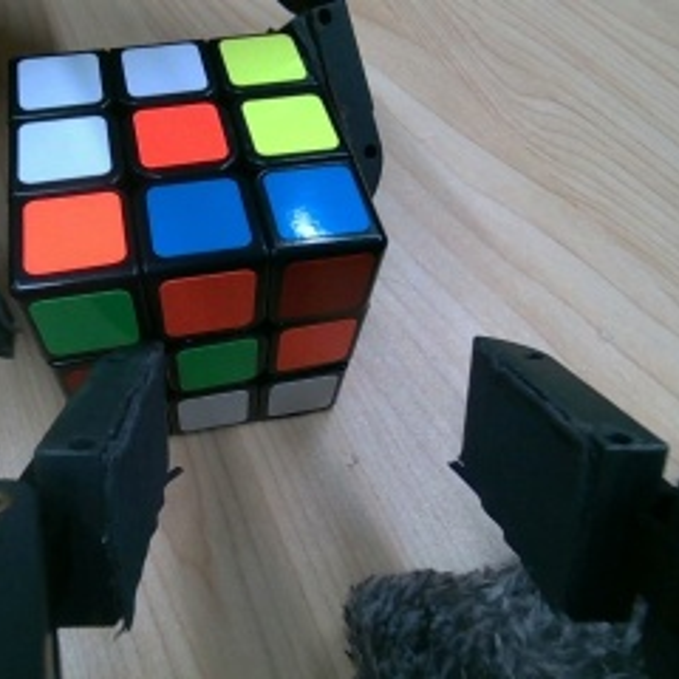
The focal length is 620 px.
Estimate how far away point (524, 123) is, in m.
0.196
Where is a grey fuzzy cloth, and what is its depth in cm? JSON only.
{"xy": [439, 623], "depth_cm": 9.7}
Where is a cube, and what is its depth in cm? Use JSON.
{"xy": [202, 239], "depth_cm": 8.2}
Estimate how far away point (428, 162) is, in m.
0.184
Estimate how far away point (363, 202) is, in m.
0.087
